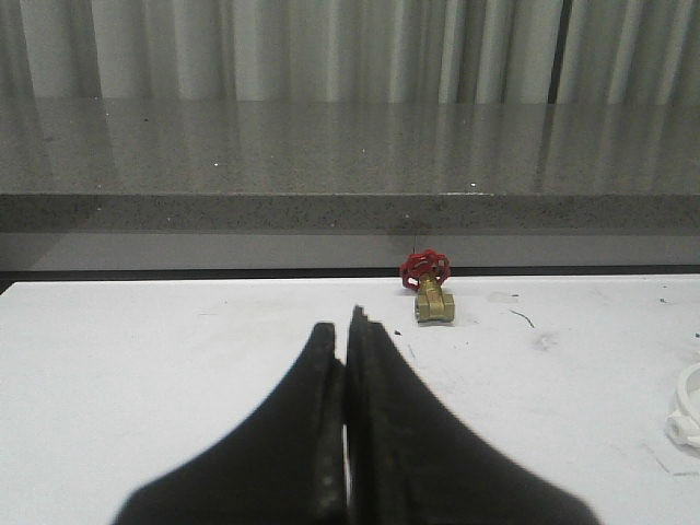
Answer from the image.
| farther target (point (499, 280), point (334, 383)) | point (499, 280) |
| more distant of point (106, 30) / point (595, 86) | point (595, 86) |
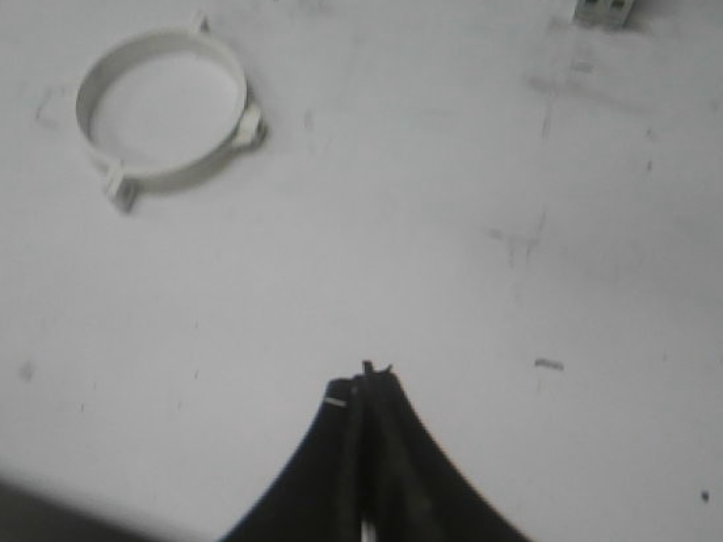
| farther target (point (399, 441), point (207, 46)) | point (207, 46) |
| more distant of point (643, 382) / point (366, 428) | point (643, 382) |
